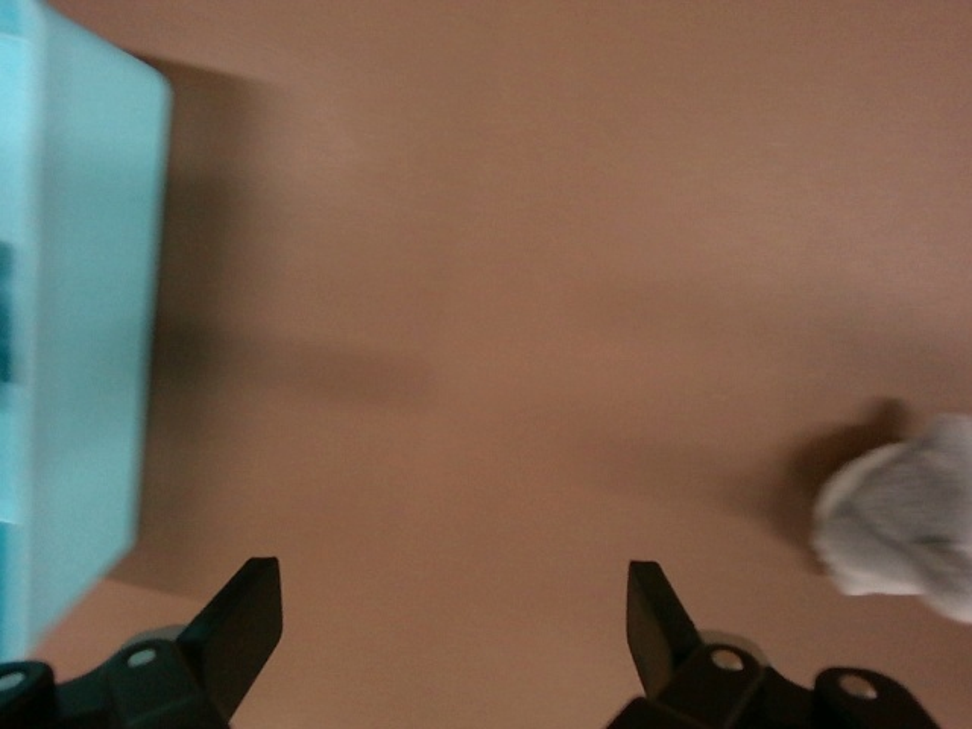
I need the blue container located at [82, 107] at the small pale grey plush toy. Do I move it left or right in the picture?
=> Right
For reaching the small pale grey plush toy, does the blue container located at [82, 107] go up or down in the picture?
=> Down
